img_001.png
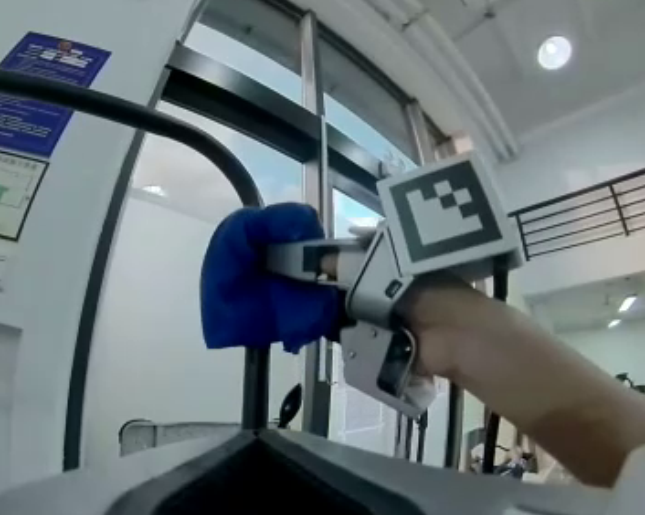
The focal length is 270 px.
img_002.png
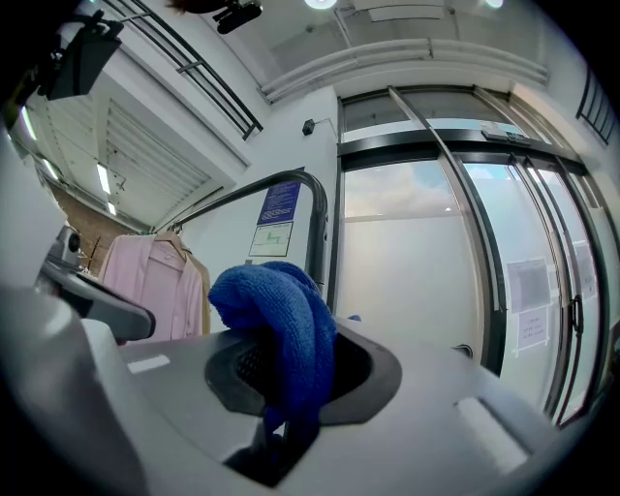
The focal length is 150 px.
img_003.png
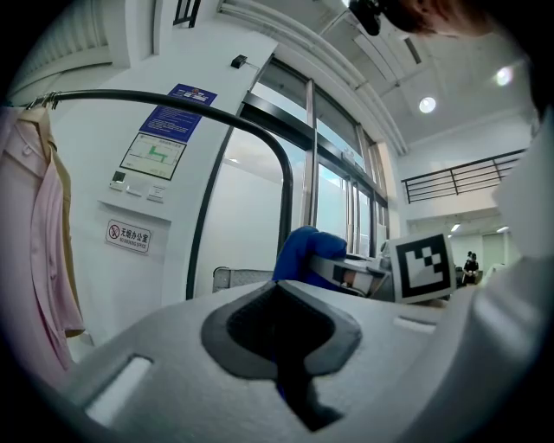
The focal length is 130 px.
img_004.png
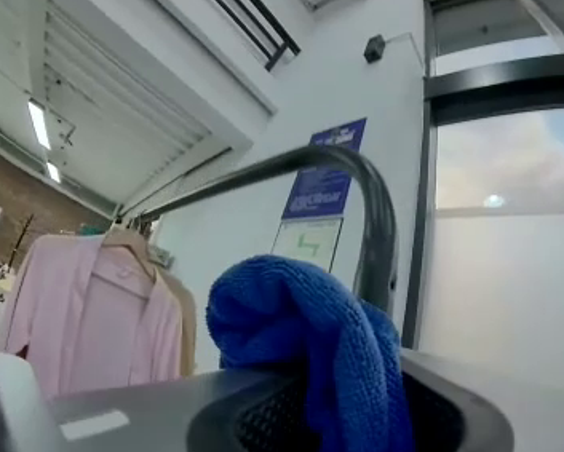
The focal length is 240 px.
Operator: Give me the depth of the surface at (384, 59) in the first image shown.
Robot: Relative to the camera, the surface at (384, 59) in the first image shown sits at a depth of 9.6 ft.
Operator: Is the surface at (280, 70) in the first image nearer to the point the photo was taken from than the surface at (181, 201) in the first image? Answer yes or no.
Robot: no
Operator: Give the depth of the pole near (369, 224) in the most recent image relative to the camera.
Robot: From where the picture was taken, the pole near (369, 224) in the most recent image is about 0.5 ft away.
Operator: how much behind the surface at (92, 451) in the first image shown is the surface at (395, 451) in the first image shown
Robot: The offset in depth of the surface at (395, 451) in the first image shown relative to the surface at (92, 451) in the first image shown is 3.0 ft.
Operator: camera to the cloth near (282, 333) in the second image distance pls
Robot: From where the picture was taken, the cloth near (282, 333) in the second image is about 0.2 ft away.
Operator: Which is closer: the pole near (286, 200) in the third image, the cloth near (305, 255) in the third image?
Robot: Between the pole near (286, 200) in the third image and the cloth near (305, 255) in the third image, the lens is nearest to the cloth.
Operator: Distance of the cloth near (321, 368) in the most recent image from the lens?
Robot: The cloth near (321, 368) in the most recent image has a depth from the camera of 0.2 ft.
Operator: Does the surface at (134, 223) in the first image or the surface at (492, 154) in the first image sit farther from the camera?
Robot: Between the surface at (134, 223) in the first image and the surface at (492, 154) in the first image, the object deeper in the scene is the surface at (492, 154) in the first image.
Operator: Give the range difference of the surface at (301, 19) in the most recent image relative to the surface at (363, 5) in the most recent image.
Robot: Depth-wise, the surface at (301, 19) in the most recent image exceeds the surface at (363, 5) in the most recent image by 1.7 ft.
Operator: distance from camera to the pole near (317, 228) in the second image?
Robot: Looking through the camera, the pole near (317, 228) in the second image is about 0.6 ft away.
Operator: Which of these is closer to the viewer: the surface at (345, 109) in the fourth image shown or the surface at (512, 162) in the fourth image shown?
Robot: Between the surface at (345, 109) in the fourth image shown and the surface at (512, 162) in the fourth image shown, the lens is nearest to the surface at (512, 162) in the fourth image shown.
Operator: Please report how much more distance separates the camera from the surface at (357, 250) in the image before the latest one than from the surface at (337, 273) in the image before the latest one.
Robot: Depth-wise, the surface at (357, 250) in the image before the latest one exceeds the surface at (337, 273) in the image before the latest one by 4.9 ft.
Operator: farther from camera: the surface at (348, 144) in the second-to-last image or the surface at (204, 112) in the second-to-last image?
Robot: In terms of distance to the camera, between the surface at (348, 144) in the second-to-last image and the surface at (204, 112) in the second-to-last image the larger belongs to the surface at (348, 144) in the second-to-last image.
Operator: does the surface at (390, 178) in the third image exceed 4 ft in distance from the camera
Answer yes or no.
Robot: yes
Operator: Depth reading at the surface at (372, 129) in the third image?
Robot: From the lens, the surface at (372, 129) in the third image is about 8.6 ft away.
